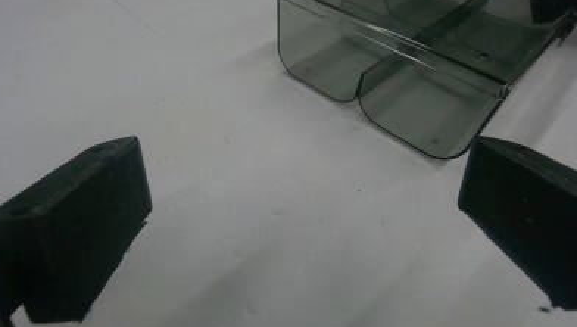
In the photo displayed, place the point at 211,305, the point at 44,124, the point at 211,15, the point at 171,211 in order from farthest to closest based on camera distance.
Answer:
1. the point at 211,15
2. the point at 44,124
3. the point at 171,211
4. the point at 211,305

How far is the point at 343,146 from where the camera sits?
164 millimetres

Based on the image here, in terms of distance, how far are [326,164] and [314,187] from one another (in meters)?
0.016

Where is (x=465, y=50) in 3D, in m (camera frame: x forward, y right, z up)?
(0.229, 0.128, 0.081)

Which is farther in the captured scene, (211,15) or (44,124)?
(211,15)

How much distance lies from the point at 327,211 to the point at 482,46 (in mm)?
190

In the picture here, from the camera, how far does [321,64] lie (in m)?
0.177

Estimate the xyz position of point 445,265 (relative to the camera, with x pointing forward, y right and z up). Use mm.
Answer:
(125, 62, -40)

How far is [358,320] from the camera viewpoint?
11.0 centimetres

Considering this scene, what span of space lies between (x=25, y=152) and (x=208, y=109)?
0.291 feet

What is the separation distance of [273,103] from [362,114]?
0.051 metres

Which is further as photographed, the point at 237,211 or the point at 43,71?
the point at 43,71

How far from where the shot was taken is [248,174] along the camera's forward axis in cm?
15.0

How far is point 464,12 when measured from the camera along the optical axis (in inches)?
9.81

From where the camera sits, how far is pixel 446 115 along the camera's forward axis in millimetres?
141

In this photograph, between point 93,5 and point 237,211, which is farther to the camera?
point 93,5

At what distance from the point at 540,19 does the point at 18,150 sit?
1.142ft

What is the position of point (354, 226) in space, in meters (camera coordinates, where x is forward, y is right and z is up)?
(0.135, 0.028, -0.026)

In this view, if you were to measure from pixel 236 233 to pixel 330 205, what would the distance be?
4.2 centimetres

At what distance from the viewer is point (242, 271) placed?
12.0cm

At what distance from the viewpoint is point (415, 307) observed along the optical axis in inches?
4.49

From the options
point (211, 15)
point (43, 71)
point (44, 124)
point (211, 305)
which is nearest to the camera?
point (211, 305)

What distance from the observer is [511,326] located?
0.111 meters
